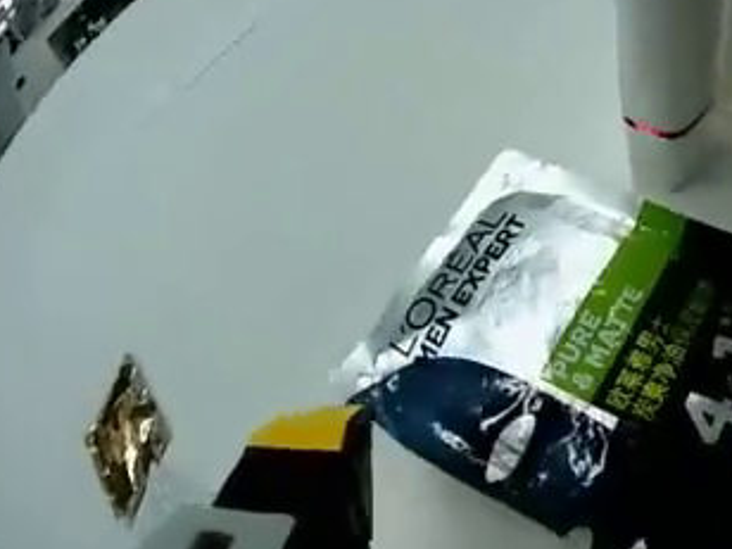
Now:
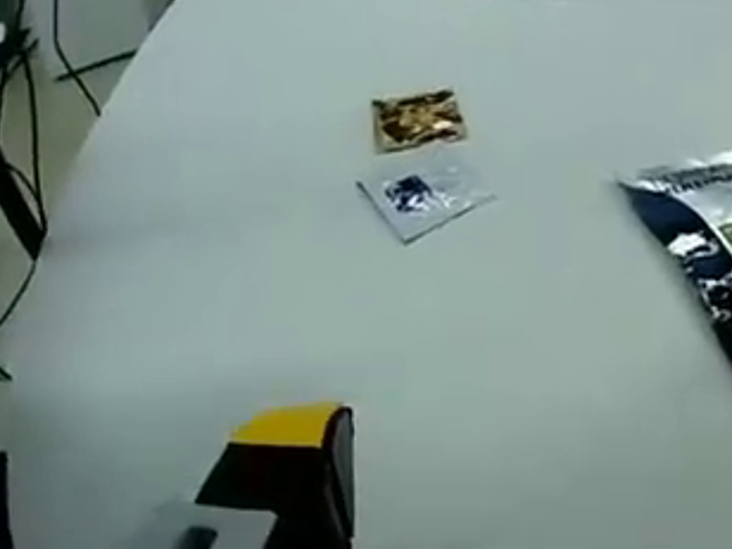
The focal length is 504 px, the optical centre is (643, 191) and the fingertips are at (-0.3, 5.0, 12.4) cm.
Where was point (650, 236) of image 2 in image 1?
[443, 479]
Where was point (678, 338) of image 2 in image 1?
out of view
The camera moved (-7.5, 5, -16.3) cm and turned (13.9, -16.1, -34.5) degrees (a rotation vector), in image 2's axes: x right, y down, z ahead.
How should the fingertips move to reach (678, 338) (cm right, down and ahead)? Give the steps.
In image 1: out of view, so can't triangulate
Depth by eye ≈ 24.0 cm
Right of the camera ≈ 1.7 cm
Down from the camera ≈ 7.3 cm
From the fingertips = (right, down, depth) - fingertips = (1.7, 7.3, 24.0) - (-0.3, 5.0, 12.4) = (2.0, 2.3, 11.6) cm
Would closing now pinch that exact spot? no
